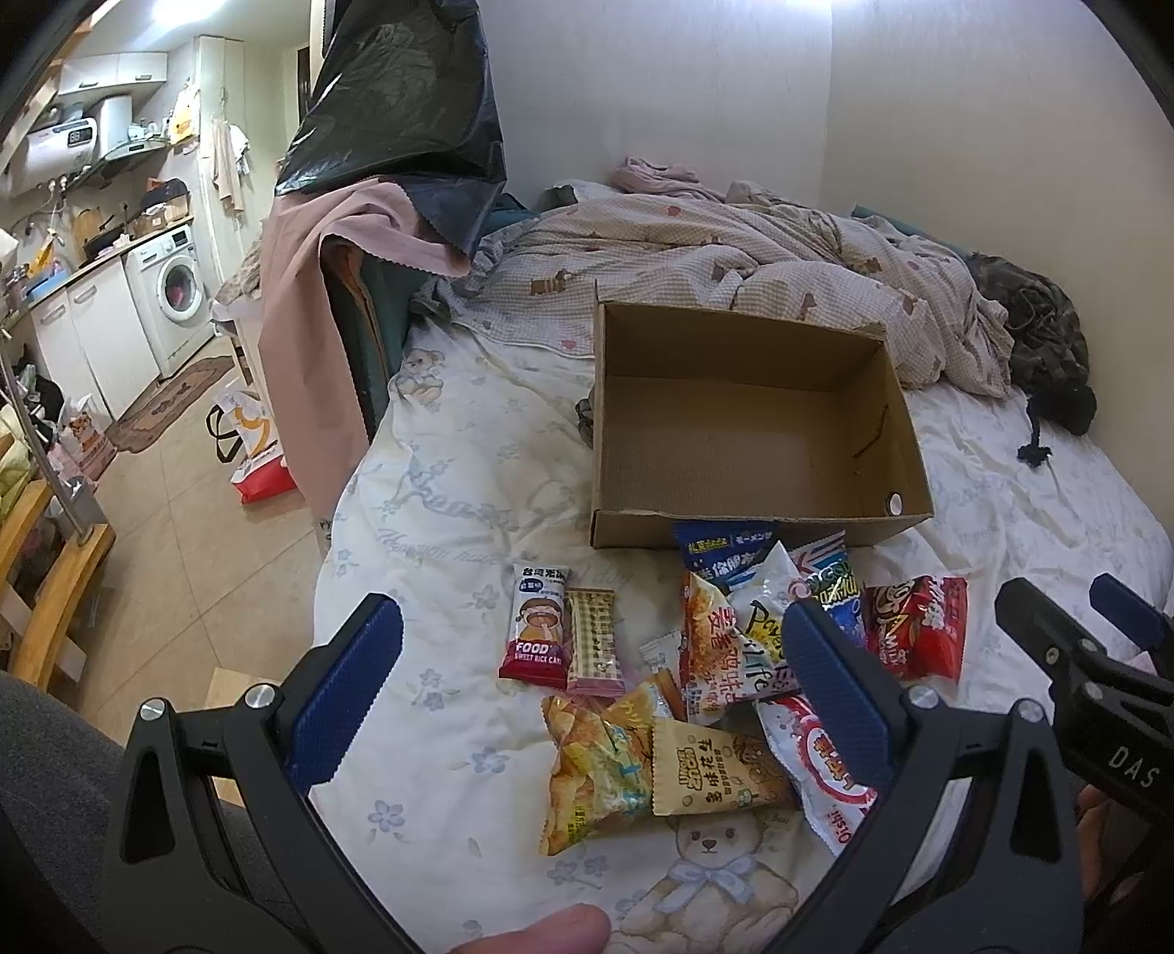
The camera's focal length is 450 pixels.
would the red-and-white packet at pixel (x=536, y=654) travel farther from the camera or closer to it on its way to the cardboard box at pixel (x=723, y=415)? Farther.
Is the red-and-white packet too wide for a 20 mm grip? Yes.
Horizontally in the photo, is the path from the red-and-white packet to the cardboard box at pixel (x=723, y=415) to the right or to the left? Right.
